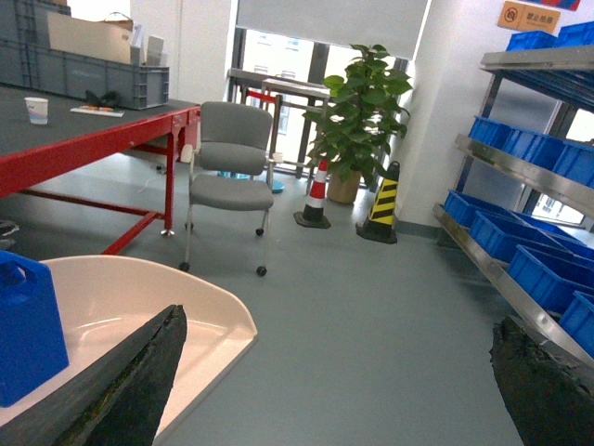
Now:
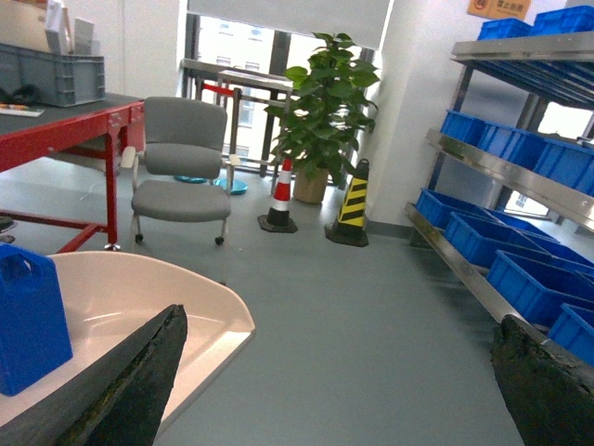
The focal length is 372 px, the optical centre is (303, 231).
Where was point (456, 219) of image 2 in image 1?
[480, 218]
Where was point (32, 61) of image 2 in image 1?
[115, 72]
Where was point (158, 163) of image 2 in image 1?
[210, 160]
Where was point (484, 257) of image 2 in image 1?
[506, 252]
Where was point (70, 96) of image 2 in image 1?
[143, 100]
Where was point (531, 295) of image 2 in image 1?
[546, 285]
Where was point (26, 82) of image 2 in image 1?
[110, 88]
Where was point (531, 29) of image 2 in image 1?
[555, 41]
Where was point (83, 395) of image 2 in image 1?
on the gripper
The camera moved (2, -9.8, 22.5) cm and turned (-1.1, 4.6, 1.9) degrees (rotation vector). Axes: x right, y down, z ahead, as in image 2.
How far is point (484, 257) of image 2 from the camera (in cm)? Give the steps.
Same point in image 1: (506, 252)
Lens distortion: small
Without the rotation = (506, 252) rotated by (1.1, -4.6, -1.9) degrees = (469, 238)
Shift in y = 238 - 257 = -19 px
Pixels from centre = 238 - 231 = 7 px
Depth = (focal length * move down - pixels from centre * move ahead) / shift = (372 * (-9.8) - 7 * 22.5) / (-19) = (-3645.6 - 157.5) / (-19) = -3803.1 / (-19) = 200.2 cm
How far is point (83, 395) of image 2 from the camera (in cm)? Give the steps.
Same point in image 1: it moves with the camera, so can't triangulate
Depth ~ 6.6 cm
